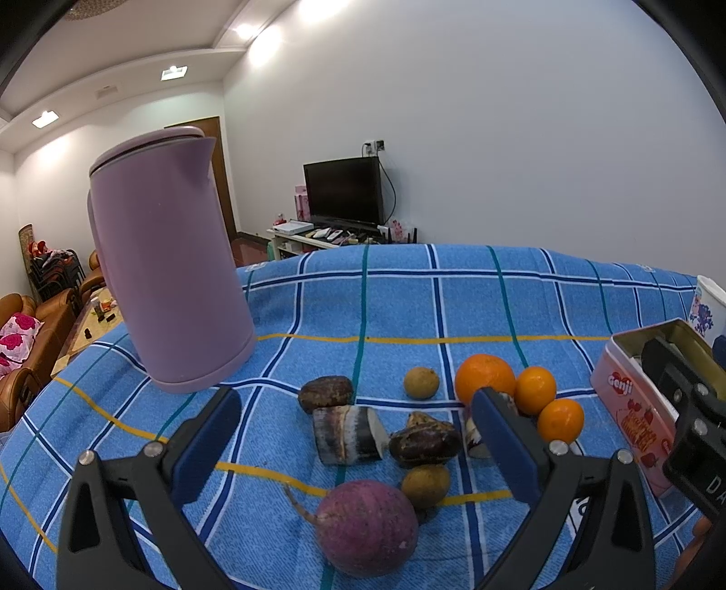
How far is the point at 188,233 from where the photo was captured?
18.8cm

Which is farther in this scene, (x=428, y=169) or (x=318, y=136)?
(x=318, y=136)

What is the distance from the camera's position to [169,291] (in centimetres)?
18.9

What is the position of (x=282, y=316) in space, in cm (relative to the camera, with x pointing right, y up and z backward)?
(-8.5, -0.7, -31.7)

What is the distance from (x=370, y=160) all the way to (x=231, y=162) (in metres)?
3.094

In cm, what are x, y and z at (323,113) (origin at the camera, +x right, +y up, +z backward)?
(-24.8, 155.9, -178.4)

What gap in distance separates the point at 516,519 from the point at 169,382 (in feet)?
0.977

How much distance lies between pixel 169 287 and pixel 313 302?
0.528ft

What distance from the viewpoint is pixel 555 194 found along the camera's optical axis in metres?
0.940

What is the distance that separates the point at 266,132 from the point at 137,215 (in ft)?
10.192

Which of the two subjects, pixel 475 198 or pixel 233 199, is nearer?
pixel 475 198

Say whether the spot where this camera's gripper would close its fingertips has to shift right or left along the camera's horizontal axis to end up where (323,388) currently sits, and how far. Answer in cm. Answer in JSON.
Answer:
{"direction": "left", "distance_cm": 2.1}

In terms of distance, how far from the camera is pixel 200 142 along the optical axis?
16.2 centimetres

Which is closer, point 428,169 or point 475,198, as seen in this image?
point 475,198

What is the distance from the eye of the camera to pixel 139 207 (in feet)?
0.495

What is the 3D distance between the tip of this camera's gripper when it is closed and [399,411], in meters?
0.084

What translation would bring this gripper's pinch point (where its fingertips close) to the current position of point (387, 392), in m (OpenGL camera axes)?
(0.026, -0.031, -0.083)

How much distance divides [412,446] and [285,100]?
2.919 meters

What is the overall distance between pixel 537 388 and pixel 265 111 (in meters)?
3.316

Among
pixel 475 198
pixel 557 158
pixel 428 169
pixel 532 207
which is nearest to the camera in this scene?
pixel 557 158

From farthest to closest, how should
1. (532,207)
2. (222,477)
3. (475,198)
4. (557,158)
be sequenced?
(475,198), (532,207), (557,158), (222,477)

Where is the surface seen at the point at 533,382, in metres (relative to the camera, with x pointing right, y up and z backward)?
(0.130, -0.053, -0.168)

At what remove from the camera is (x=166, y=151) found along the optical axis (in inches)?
5.74

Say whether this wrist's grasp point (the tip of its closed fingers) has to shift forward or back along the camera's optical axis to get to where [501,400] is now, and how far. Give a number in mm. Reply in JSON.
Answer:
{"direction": "back", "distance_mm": 41}

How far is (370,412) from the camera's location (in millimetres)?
160

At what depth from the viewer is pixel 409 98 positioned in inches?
49.33

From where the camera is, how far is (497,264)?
0.962ft
